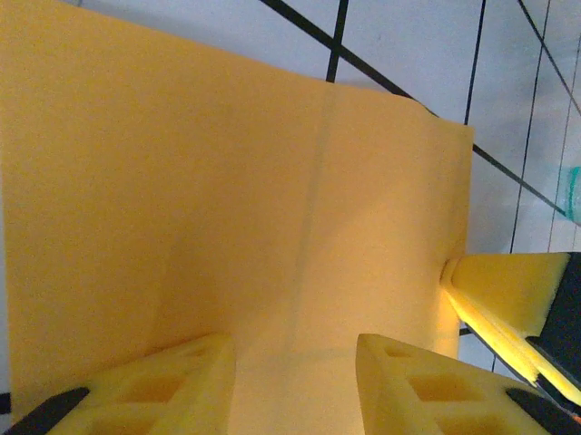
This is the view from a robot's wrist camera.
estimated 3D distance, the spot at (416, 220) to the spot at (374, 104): 0.056 metres
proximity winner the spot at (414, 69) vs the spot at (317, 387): The spot at (317, 387)
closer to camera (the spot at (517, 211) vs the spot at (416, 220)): The spot at (416, 220)
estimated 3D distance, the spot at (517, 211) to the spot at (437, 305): 0.120 metres
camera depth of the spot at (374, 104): 0.129 metres
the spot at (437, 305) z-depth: 0.177 metres
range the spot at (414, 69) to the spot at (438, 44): 0.023 metres
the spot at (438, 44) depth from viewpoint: 0.155 metres
